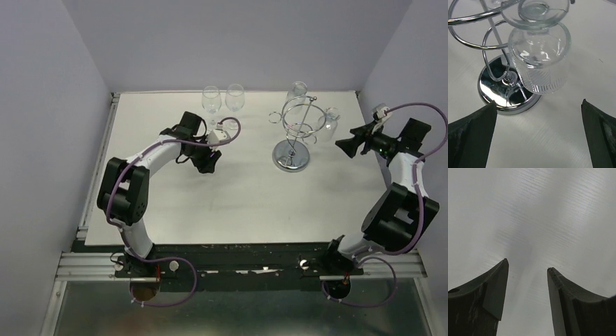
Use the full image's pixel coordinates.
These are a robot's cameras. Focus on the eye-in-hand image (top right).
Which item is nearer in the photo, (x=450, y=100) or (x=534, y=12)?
(x=534, y=12)

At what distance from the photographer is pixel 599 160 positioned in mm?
99

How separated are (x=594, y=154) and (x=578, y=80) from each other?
0.849 feet

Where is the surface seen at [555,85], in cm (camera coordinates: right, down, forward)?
(2.9, 0.1, 19.4)

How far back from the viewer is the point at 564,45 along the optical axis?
0.154 meters

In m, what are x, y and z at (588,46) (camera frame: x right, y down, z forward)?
(0.138, -0.090, 0.389)

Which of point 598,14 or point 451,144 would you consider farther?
point 598,14

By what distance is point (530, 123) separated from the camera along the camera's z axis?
328mm

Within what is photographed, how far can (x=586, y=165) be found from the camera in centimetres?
28.2

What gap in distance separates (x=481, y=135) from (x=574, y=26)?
389 mm

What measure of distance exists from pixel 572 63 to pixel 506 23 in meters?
0.218

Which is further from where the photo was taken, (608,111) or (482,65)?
(482,65)

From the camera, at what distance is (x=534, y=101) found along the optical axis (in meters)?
0.338

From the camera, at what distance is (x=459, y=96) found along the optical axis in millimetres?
376

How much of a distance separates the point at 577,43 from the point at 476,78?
0.848 ft

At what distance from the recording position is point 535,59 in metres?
0.157

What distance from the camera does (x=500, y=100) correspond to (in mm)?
340

